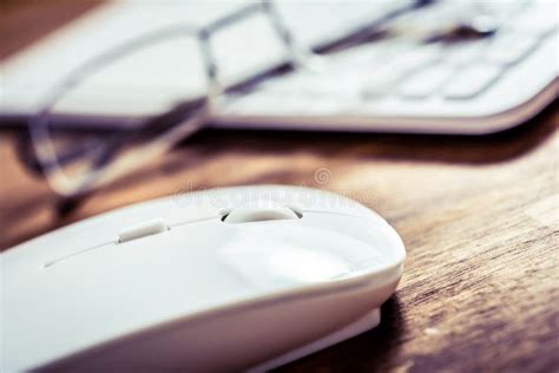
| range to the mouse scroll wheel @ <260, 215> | 25 cm |
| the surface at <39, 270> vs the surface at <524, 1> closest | the surface at <39, 270> |
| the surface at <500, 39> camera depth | 34 cm |
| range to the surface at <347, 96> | 34 cm |
